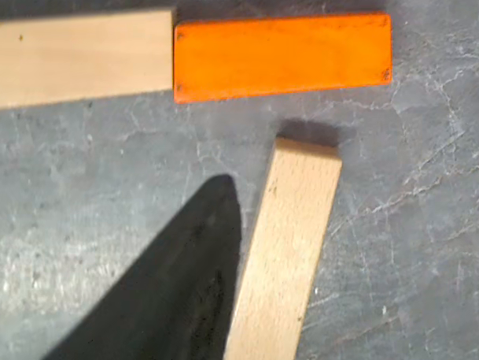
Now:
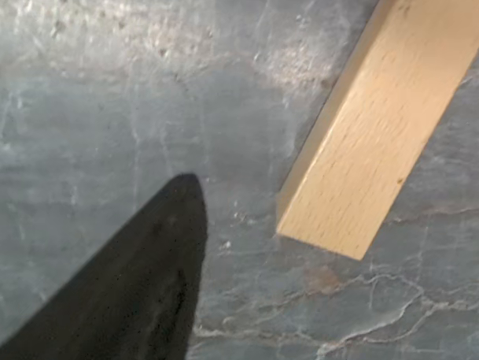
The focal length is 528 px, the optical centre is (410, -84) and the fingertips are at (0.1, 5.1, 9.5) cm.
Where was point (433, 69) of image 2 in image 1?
[303, 227]
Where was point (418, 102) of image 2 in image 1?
[298, 255]
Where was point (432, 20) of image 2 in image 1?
[294, 191]
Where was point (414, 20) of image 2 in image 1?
[282, 195]
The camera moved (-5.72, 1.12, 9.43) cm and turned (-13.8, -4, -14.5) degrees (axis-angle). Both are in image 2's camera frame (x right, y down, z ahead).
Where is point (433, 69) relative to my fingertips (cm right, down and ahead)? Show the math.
Match in image 1: (303, 227)
Lens distortion: small
With the camera's turn undone = (303, 227) rotated by (13.8, 4, 14.5) degrees = (298, 45)
Shift in x = 298 - 433 = -135 px
Pixels from centre = 298 - 410 = -112 px
Depth = (focal length × move right - pixels from centre × move ahead) / shift = (528 × (-5.72) - (-112) × 9.43) / (-135) = (-3020.16 - (-1056.16)) / (-135) = -1964 / (-135) = 14.5 cm
Right of the camera ≈ 0.7 cm
Down from the camera ≈ 3.9 cm
Offset = (right, down, depth) - fingertips = (0.7, 3.9, 14.5) - (0.1, 5.1, 9.5) = (0.6, -1.2, 5.0) cm
Would closing now pinch that exact spot? no
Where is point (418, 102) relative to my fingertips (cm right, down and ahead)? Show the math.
Match in image 1: (298, 255)
Lens distortion: small
With the camera's turn undone = (298, 255) rotated by (13.8, 4, 14.5) degrees = (289, 66)
Shift in x = 289 - 418 = -129 px
Pixels from centre = 289 - 410 = -121 px
Depth = (focal length × move right - pixels from centre × move ahead) / shift = (528 × (-5.72) - (-121) × 9.43) / (-129) = (-3020.16 - (-1141.03)) / (-129) = -1879.13 / (-129) = 14.6 cm
Right of the camera ≈ 0.2 cm
Down from the camera ≈ 4.8 cm
Offset = (right, down, depth) - fingertips = (0.2, 4.8, 14.6) - (0.1, 5.1, 9.5) = (0.1, -0.3, 5.1) cm
Would closing now pinch that exact spot? no
